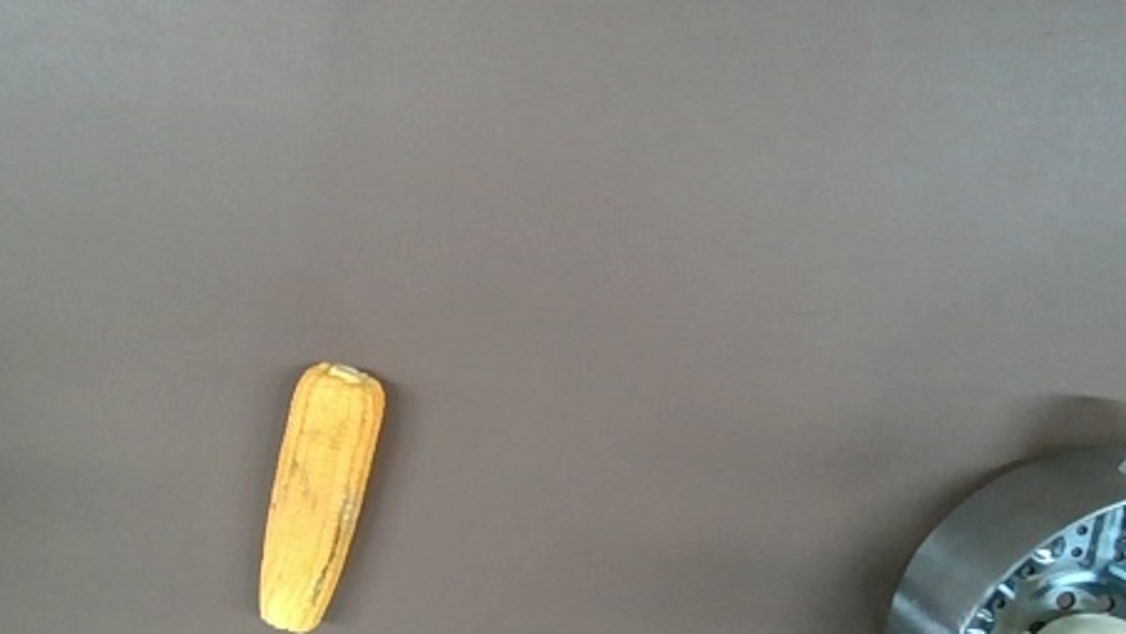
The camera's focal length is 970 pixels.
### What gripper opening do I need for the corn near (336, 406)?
4.7 centimetres.

